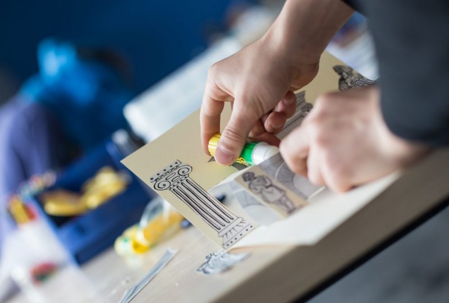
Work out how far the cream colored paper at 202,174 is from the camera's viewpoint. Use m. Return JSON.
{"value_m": 0.856}
